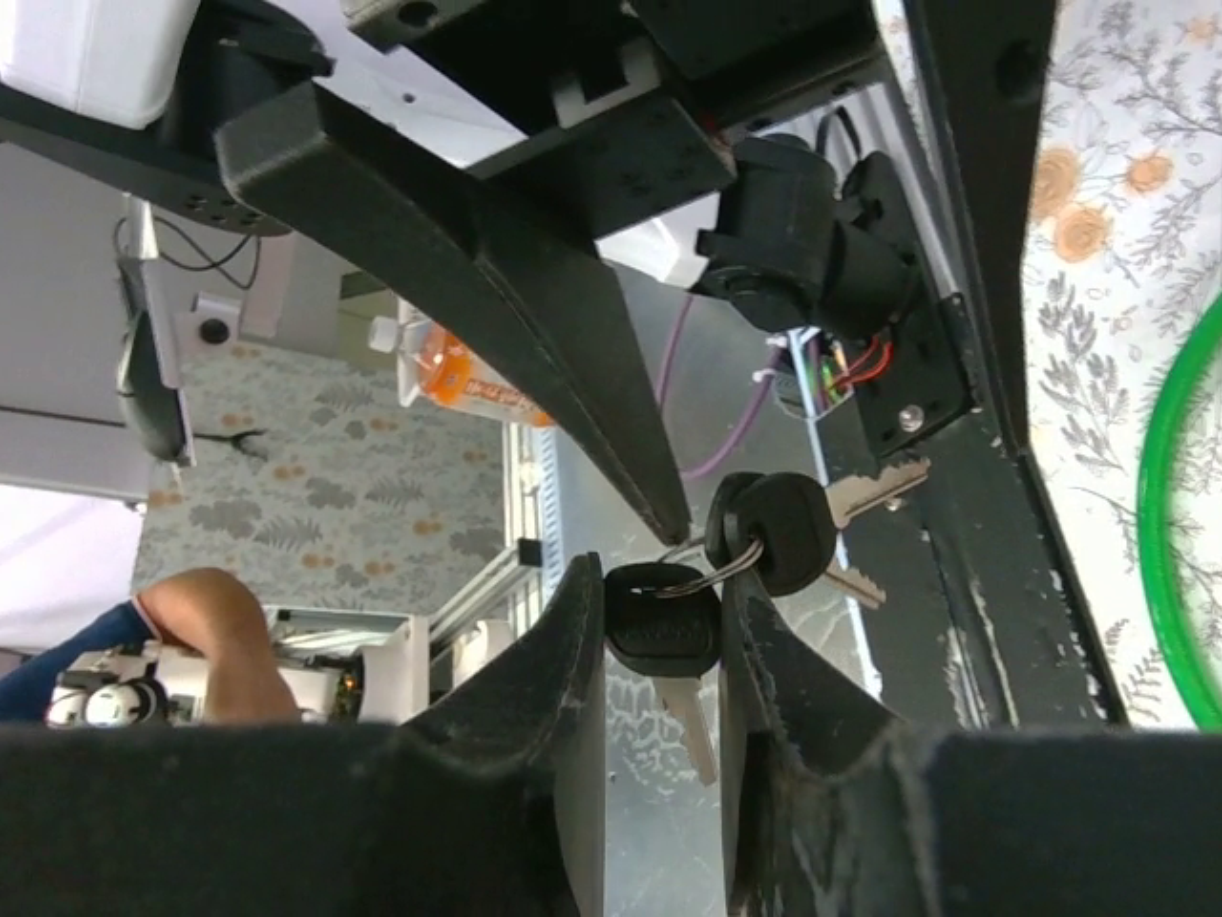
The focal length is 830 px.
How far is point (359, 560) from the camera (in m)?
2.074
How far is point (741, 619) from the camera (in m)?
0.118
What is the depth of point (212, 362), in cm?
210.9
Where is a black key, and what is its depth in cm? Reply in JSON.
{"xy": [778, 514], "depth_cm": 15.2}
